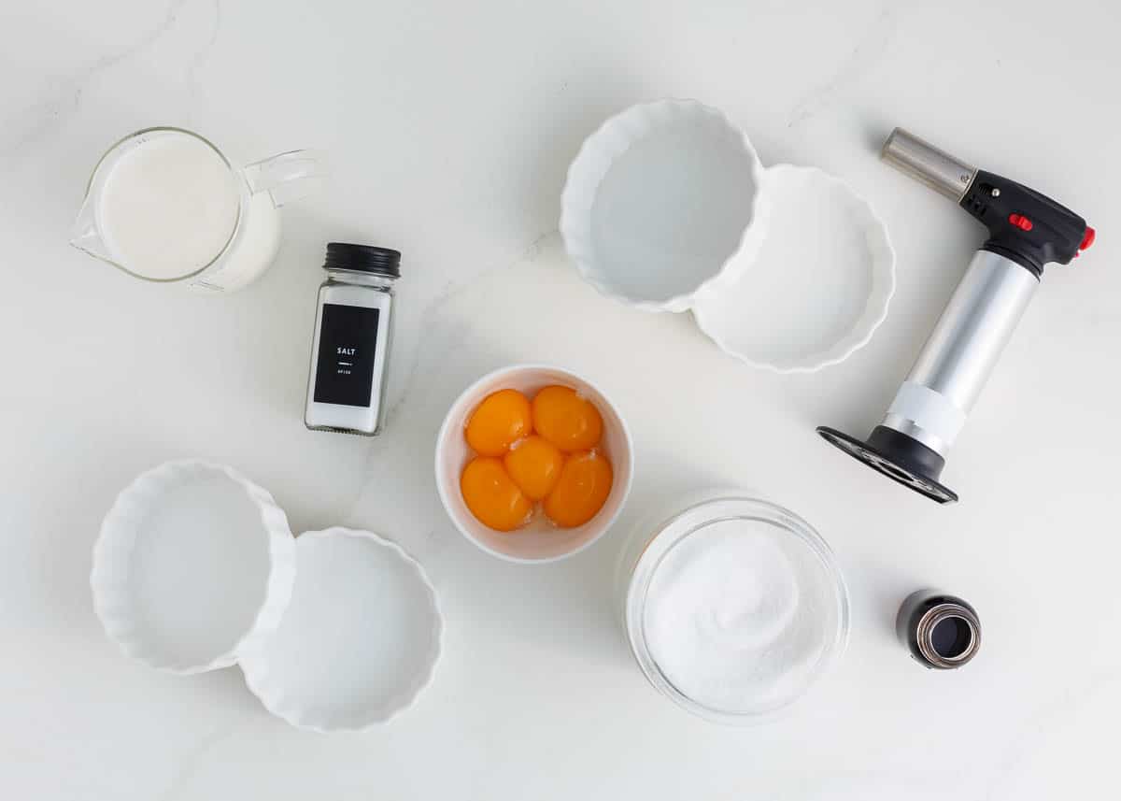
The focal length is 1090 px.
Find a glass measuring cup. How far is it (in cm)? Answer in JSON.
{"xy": [187, 210], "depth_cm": 59.5}
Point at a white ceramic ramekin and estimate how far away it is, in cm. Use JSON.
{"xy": [663, 206], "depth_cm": 63.2}
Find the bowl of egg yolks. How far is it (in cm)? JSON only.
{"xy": [532, 464], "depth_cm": 61.6}
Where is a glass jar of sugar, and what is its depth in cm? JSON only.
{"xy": [730, 606], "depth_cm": 58.7}
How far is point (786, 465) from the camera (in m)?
0.654
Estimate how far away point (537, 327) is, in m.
0.653
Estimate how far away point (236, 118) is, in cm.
65.1
